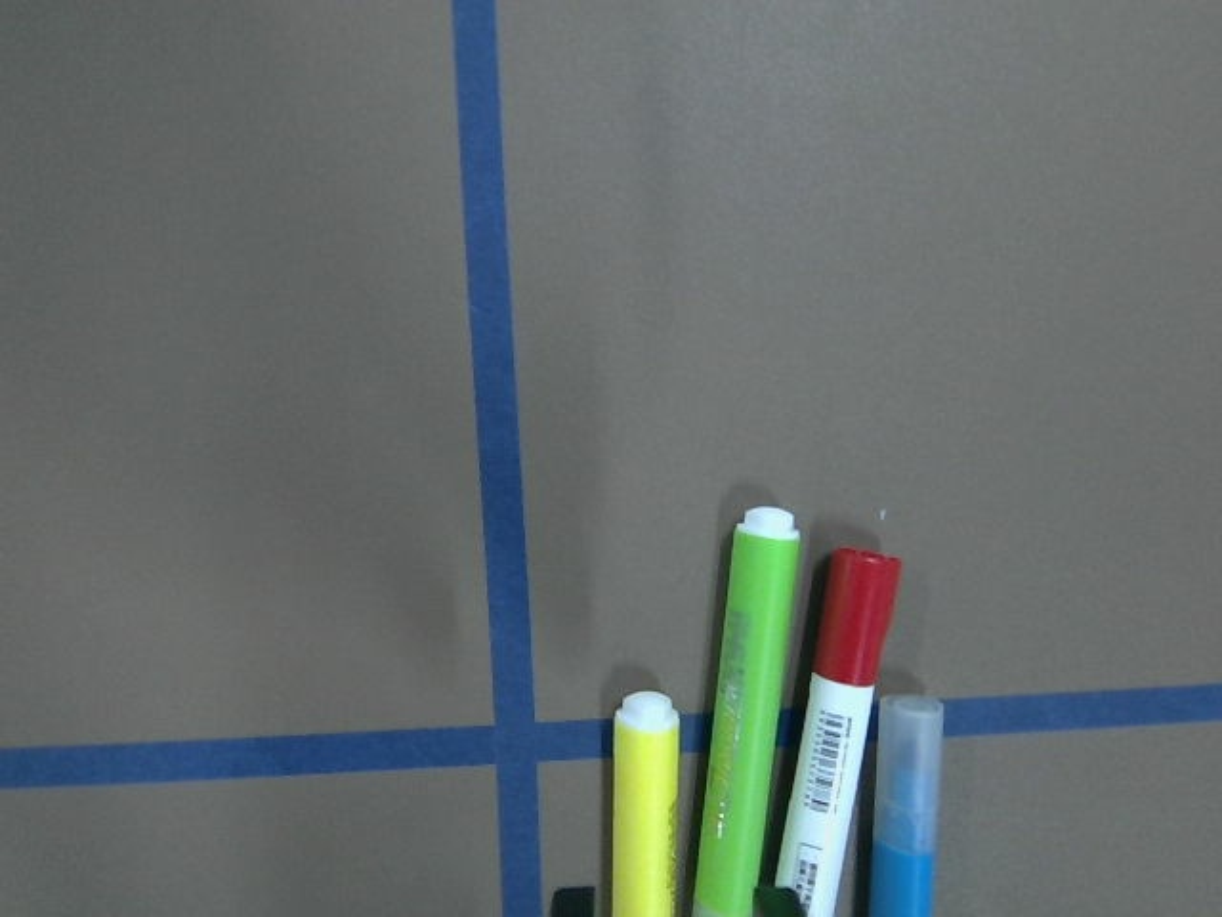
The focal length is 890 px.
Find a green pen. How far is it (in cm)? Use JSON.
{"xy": [753, 639], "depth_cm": 21.1}
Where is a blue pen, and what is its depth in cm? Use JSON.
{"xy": [909, 721], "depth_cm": 21.6}
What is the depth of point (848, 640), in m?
0.212
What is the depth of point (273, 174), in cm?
20.6
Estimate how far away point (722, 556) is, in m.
0.221
